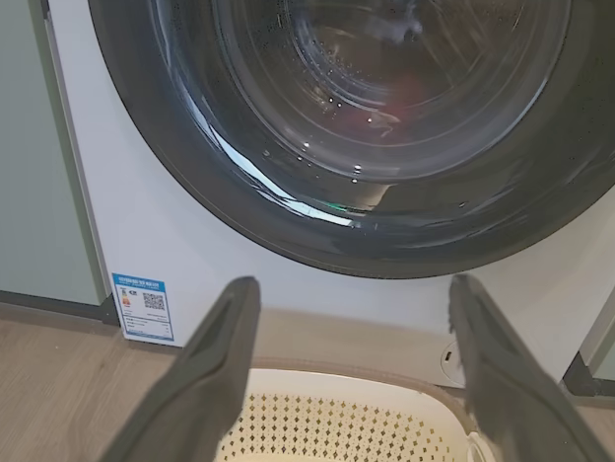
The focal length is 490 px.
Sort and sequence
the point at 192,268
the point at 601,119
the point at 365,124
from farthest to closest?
the point at 192,268
the point at 365,124
the point at 601,119

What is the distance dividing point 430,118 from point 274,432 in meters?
0.395

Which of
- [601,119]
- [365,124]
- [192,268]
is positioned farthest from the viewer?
[192,268]

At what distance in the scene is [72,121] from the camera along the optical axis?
20.89 inches

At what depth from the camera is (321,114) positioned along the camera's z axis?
0.486 m

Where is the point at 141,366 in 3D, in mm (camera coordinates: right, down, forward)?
(-234, 193, 723)

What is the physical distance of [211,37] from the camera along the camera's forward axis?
45.2 cm

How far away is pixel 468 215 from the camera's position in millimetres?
453

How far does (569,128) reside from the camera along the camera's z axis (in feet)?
1.276

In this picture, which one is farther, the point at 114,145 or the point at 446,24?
the point at 114,145

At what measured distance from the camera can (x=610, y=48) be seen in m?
0.351

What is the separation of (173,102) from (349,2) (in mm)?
184

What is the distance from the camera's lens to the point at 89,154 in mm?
545

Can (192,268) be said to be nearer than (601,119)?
No

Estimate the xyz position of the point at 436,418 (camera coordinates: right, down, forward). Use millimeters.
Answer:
(136, 199, 501)

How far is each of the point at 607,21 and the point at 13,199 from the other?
64.3 cm

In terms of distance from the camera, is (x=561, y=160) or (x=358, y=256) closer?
(x=561, y=160)

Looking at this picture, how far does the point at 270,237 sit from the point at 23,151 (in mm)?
290

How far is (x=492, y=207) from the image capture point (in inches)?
17.38

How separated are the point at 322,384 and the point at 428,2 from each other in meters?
0.395

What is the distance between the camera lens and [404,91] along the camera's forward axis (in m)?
0.448

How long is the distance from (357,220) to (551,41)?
236mm

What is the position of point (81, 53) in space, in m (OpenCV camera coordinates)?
(-0.209, -0.165, 0.478)
